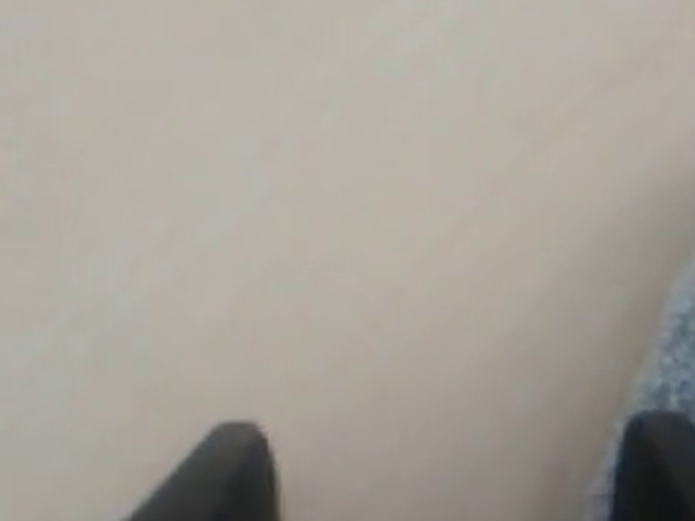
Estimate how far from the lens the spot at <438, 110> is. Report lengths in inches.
Around 6.3 in.
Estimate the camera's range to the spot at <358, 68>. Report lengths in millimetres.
The spot at <358, 68> sits about 163 mm away.
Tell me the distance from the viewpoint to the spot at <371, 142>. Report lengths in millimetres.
It's about 160 mm away.
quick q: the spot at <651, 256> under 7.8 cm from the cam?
No.
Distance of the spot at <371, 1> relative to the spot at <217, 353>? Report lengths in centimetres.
roughly 5.2 cm
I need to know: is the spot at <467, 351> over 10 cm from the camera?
Yes.
